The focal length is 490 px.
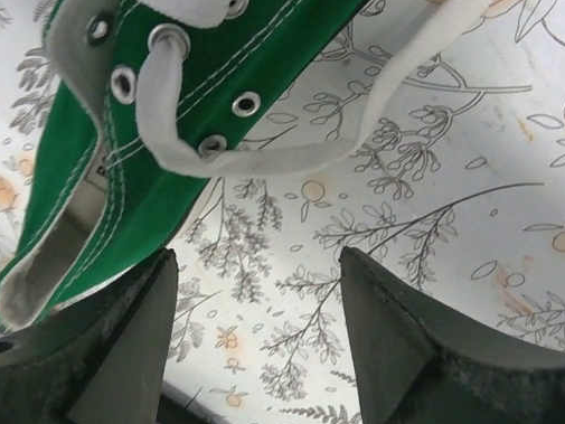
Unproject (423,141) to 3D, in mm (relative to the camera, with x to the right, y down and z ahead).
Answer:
(48, -24, 168)

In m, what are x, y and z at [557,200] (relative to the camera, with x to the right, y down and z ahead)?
(0.092, -0.004, 0.165)

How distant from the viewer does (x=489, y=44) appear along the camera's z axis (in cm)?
14.9

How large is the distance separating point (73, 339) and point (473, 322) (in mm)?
71

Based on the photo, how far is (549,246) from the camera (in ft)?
0.567

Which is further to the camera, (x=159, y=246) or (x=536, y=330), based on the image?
(x=536, y=330)

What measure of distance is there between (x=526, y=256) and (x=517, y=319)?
1.11 inches

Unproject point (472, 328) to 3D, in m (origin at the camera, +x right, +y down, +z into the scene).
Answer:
(0.034, 0.021, 0.088)

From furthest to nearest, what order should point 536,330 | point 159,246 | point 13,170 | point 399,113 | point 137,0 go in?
1. point 13,170
2. point 536,330
3. point 399,113
4. point 159,246
5. point 137,0

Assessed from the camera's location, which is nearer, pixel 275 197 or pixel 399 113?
pixel 399 113

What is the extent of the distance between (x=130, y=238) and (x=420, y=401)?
8.1 centimetres

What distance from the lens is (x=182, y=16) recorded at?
8.9cm

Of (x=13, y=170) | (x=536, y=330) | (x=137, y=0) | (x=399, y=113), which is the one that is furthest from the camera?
(x=13, y=170)

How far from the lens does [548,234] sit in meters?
0.171

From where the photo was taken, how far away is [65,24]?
90mm

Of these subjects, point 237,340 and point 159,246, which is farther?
point 237,340

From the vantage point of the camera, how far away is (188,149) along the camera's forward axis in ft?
0.340

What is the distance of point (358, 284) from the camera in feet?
0.420

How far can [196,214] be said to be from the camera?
0.688ft

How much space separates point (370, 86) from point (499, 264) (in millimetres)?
81

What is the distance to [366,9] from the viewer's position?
0.504ft

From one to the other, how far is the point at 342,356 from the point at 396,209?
79mm
